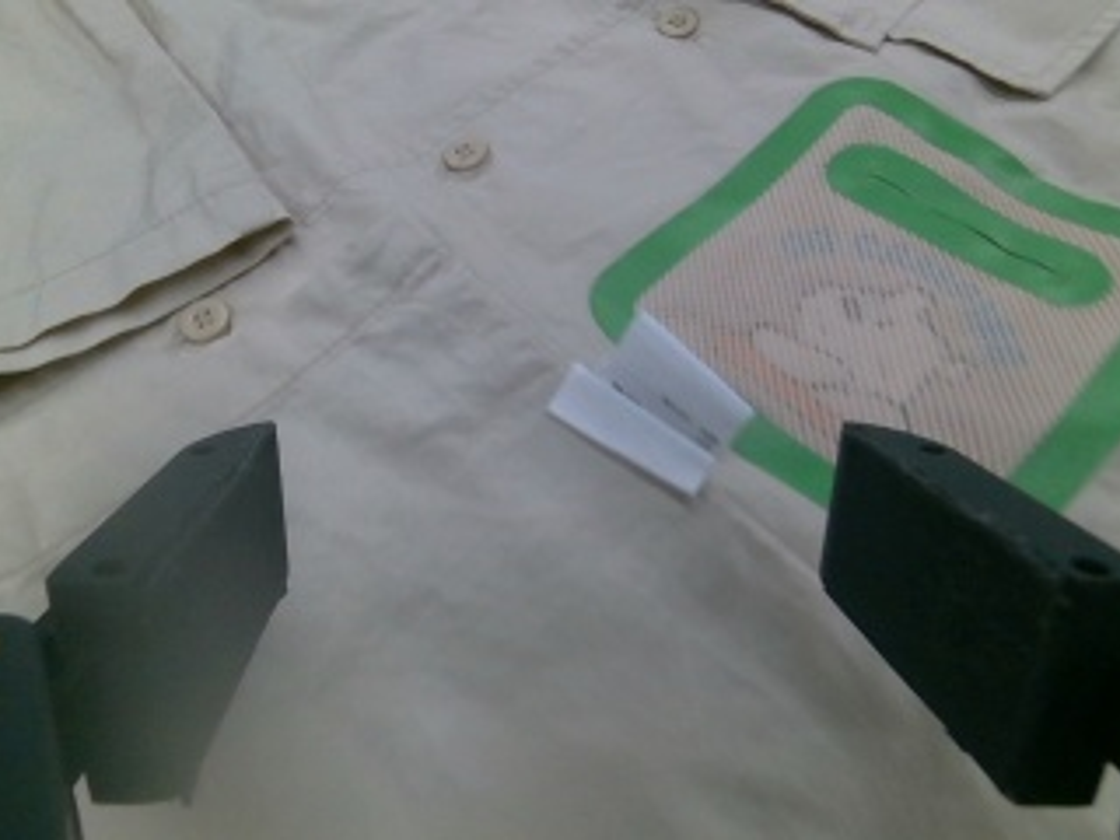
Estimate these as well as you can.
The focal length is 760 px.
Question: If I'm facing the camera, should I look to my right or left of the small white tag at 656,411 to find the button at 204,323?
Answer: right

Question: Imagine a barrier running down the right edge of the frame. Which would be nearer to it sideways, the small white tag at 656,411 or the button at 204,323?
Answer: the small white tag

